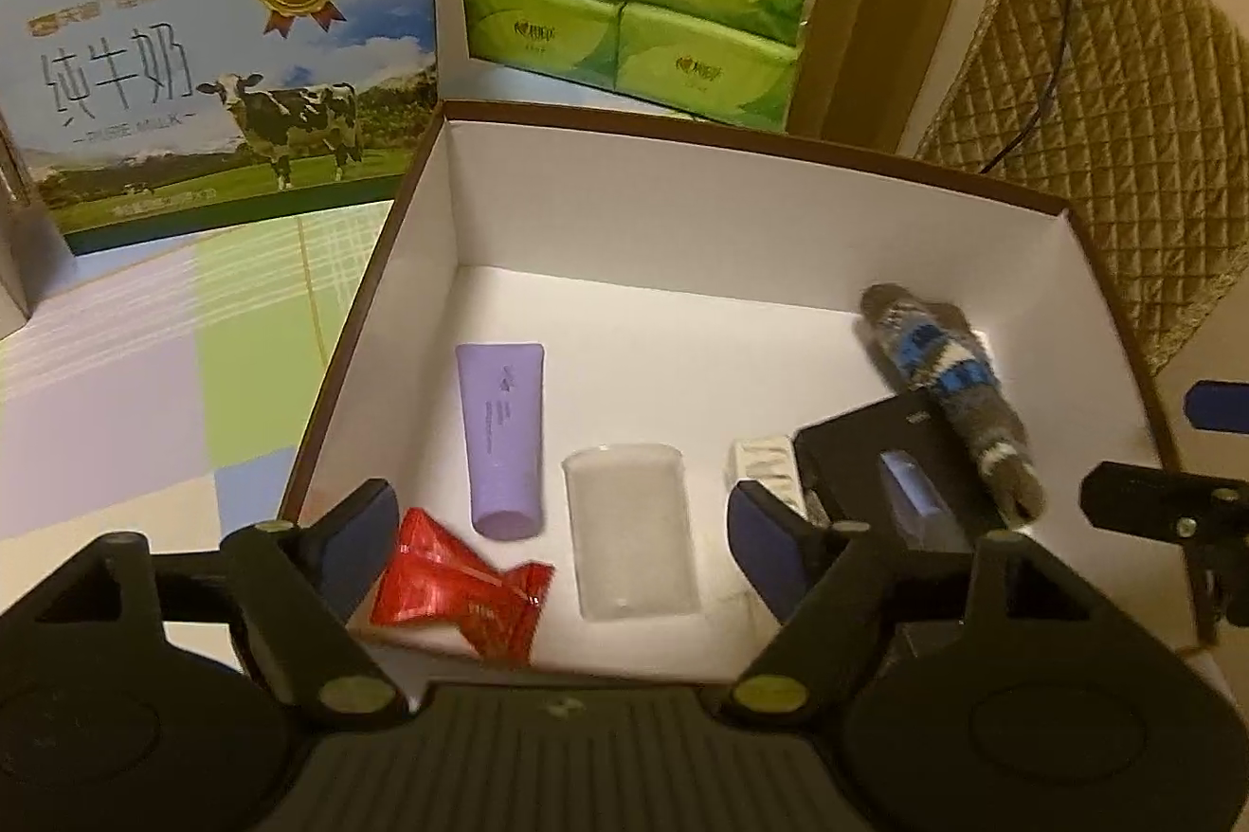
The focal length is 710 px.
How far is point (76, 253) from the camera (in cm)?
40.1
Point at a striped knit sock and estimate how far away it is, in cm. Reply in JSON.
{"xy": [954, 382], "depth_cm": 30.3}
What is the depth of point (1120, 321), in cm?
26.6
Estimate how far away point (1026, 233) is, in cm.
32.9
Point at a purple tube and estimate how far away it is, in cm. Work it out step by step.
Position in the image: (501, 434)
Edge pixels: (464, 442), (543, 442)
Size in pixels = 543 - 464 = 79 px
Physical size: about 3.7 cm
Distance = focal length * physical size / size in pixels = 710 * 3.7 / 79 = 33.3 cm
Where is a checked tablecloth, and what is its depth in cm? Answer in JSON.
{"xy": [63, 401], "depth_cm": 33.5}
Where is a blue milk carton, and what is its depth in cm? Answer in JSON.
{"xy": [206, 60], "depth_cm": 33.4}
